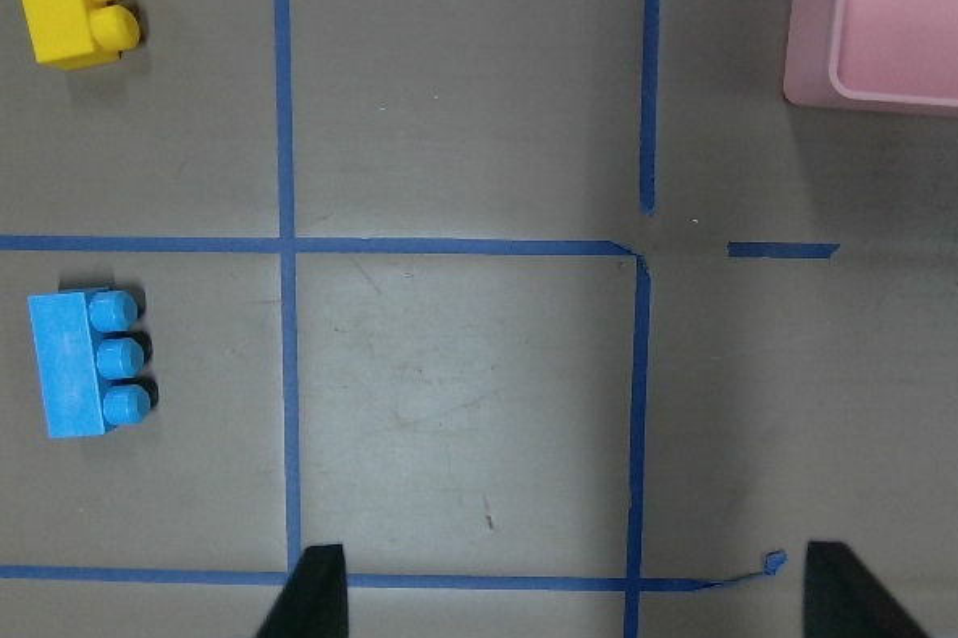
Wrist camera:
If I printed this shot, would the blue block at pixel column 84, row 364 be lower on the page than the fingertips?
No.
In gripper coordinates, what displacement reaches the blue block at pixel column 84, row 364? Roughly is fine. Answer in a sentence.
Move the gripper 30 cm left, 3 cm down and 32 cm forward.
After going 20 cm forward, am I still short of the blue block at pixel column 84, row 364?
Yes.
